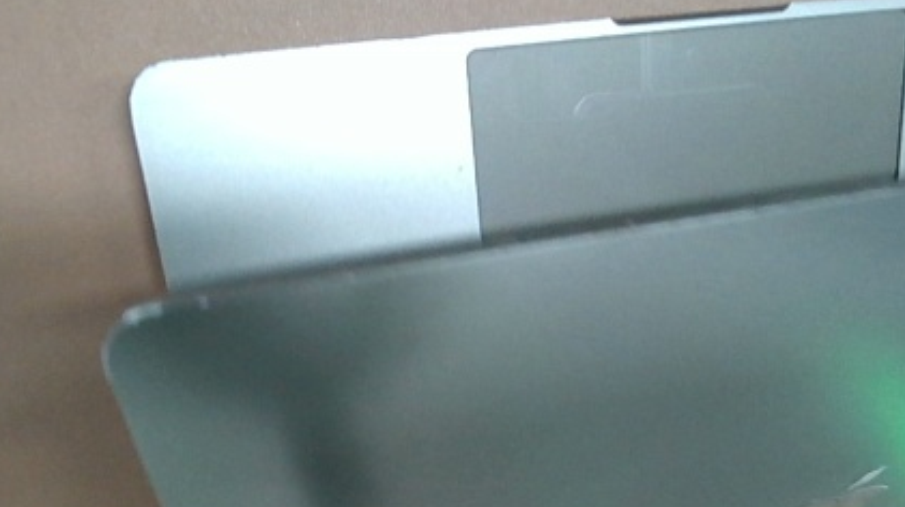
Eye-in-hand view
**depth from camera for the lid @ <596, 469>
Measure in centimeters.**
About 25.2 cm.

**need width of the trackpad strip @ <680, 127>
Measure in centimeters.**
About 4.8 cm.

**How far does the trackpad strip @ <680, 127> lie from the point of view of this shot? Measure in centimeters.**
About 23.2 cm.

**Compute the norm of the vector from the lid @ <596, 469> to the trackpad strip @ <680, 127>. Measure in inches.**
About 4.0 in.

